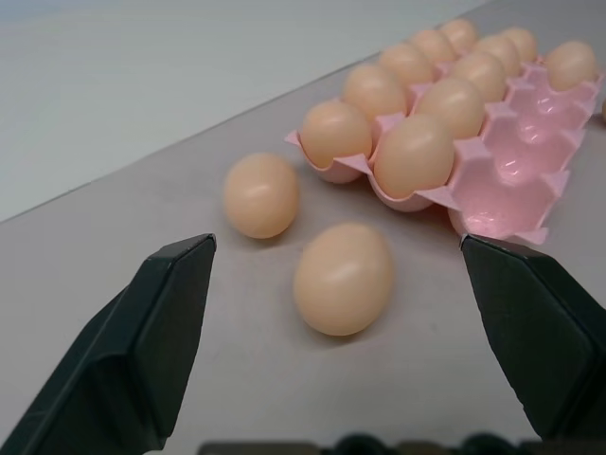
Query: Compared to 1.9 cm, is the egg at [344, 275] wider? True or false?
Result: True
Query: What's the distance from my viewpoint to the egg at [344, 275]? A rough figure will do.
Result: Approximately 6 in.
